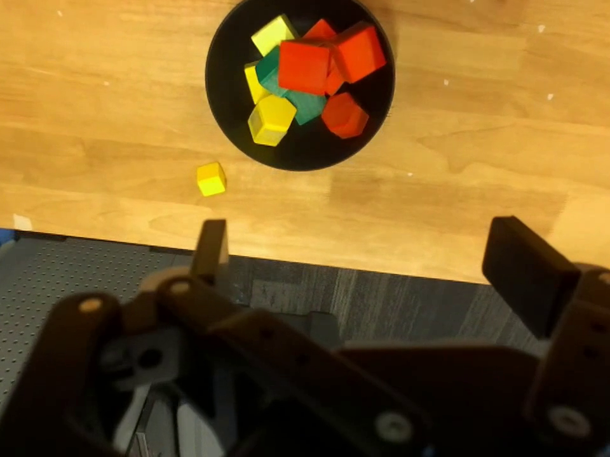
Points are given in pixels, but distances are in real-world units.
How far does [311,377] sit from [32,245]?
153.7cm

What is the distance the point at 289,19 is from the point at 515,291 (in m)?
0.387

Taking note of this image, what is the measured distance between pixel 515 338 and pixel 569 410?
69.67 inches

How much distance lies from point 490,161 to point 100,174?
442 mm

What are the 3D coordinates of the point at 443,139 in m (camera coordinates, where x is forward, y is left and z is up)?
(0.497, -0.145, 0.093)

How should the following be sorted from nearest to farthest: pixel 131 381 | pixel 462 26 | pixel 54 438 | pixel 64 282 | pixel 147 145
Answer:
pixel 54 438
pixel 131 381
pixel 462 26
pixel 147 145
pixel 64 282

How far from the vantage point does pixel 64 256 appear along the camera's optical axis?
134.0cm

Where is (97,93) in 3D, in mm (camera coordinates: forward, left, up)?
(499, 226, 147)

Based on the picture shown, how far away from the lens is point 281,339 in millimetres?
86

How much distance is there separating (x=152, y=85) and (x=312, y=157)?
18.6 cm

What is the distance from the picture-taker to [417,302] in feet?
5.315

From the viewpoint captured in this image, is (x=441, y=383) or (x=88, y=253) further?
(x=88, y=253)

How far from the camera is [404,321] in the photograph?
166.3cm

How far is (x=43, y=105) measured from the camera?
510 millimetres

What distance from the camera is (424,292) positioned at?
62.95 inches

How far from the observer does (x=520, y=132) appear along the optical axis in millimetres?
487

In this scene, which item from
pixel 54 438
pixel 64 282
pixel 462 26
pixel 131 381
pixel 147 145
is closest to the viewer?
pixel 54 438

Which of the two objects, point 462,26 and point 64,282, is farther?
point 64,282

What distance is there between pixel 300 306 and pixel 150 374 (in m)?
1.579

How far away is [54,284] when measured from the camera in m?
1.223

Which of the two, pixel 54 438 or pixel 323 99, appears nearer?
pixel 54 438

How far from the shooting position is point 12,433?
0.227 feet

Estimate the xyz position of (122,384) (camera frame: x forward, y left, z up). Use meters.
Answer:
(0.099, 0.039, -0.034)
